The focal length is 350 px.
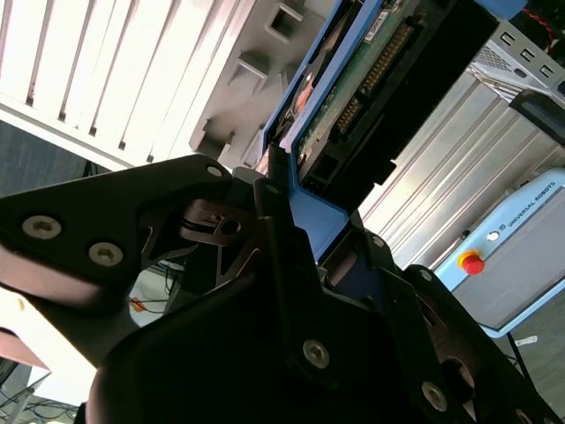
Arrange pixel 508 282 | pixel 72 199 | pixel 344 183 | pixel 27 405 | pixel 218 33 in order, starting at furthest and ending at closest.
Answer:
pixel 27 405 > pixel 508 282 > pixel 218 33 > pixel 344 183 > pixel 72 199

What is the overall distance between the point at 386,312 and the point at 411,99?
7.0 cm

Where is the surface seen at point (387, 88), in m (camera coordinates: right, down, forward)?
(0.035, -0.040, 0.116)

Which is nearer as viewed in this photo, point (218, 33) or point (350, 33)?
point (350, 33)

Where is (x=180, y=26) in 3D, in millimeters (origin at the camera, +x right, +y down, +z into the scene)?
(-116, -211, 397)

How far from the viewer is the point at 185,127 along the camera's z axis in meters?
0.459

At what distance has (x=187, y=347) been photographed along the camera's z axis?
6.3cm

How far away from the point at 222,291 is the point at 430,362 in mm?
50

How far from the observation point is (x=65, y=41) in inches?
15.86

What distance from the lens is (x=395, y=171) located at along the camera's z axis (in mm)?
496

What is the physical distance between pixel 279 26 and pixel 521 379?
1.238ft

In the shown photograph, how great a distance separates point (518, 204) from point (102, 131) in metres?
0.573

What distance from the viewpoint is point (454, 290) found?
0.565 metres

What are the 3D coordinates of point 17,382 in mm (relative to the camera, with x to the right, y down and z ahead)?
(-1420, 924, 1860)

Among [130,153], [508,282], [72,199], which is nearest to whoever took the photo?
[72,199]

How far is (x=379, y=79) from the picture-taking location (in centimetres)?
11.6

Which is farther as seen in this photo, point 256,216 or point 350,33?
point 350,33

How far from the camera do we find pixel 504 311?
609 millimetres

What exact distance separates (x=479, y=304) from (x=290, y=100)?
54.4 cm

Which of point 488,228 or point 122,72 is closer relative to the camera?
point 122,72

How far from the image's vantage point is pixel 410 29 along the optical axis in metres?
0.108

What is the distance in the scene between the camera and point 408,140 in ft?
0.401
